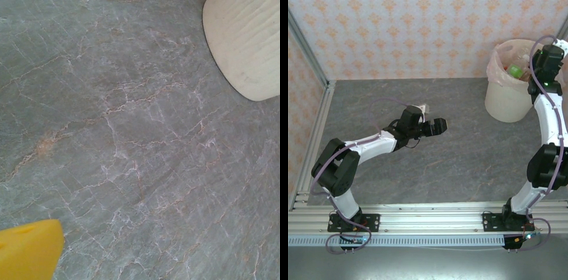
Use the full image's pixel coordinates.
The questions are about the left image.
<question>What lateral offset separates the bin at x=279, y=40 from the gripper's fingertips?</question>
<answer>Right 14.0 centimetres</answer>
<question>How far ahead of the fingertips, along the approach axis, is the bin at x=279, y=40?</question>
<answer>About 26.7 centimetres</answer>
